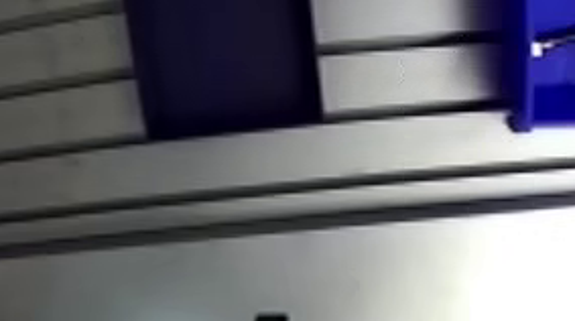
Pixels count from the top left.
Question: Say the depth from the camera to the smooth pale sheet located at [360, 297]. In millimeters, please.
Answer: 590 mm

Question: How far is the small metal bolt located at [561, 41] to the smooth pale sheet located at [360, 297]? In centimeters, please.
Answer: 24.4 cm

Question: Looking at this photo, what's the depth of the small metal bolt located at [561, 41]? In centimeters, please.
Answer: 52.7 cm

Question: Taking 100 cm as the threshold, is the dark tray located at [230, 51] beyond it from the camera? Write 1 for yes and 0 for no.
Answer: 0

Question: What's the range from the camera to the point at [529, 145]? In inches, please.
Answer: 22.0 in

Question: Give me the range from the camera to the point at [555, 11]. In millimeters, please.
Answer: 528 mm

